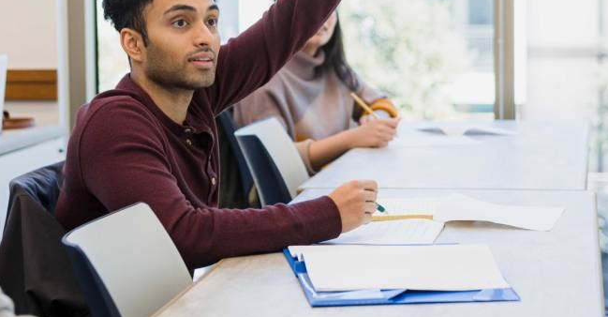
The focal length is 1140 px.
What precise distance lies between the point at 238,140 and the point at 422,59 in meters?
1.38

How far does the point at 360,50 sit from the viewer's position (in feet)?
13.9

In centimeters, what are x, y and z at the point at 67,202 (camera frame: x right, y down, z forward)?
(-45, 8, 218)

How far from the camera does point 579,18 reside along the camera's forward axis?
13.3 ft

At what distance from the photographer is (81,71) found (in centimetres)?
436

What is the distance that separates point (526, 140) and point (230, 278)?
1933mm

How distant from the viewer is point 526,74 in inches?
162

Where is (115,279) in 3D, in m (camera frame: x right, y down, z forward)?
(-0.28, 0.18, 1.74)

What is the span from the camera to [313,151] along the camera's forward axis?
3540 mm

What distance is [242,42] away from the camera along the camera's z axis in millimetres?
2715

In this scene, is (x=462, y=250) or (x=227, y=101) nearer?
(x=462, y=250)

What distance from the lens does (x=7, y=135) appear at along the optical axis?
3.77 meters

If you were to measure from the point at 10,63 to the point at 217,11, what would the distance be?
2004mm

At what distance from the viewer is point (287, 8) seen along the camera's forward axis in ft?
8.92

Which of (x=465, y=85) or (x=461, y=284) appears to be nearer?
(x=461, y=284)

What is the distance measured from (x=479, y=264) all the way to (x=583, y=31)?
2.35 metres

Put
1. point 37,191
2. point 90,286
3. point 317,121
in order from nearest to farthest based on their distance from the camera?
point 90,286
point 37,191
point 317,121

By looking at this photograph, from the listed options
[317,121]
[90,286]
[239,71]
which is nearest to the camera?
[90,286]

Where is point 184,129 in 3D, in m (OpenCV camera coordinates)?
(-0.25, -0.06, 2.41)

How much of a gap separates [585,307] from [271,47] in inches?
49.6

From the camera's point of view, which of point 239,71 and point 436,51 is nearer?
point 239,71

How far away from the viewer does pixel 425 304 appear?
1.69 m

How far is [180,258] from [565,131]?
213 cm
